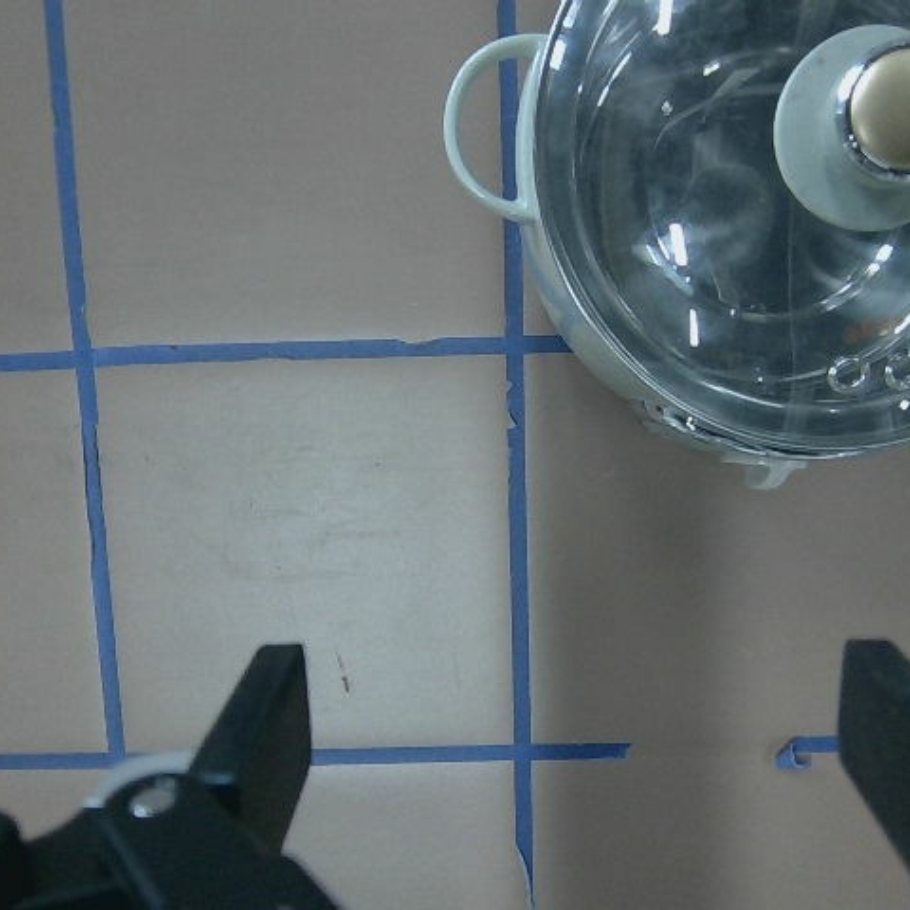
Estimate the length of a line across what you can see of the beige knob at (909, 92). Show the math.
Physical size ~ 3.8 cm
Endpoints: (909, 48), (909, 171)
Apparent size = 171 - 48 = 123 px
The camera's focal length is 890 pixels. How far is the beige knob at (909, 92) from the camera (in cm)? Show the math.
Depth = focal length * physical size / apparent size = 890 * 3.8 / 123 = 27.5 cm
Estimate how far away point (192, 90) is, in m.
0.469
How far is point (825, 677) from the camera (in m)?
0.507
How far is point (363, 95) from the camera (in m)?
0.469
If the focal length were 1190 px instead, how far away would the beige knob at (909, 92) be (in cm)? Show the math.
Depth = focal length * physical size / apparent size = 1190 * 3.8 / 123 = 36.8 cm
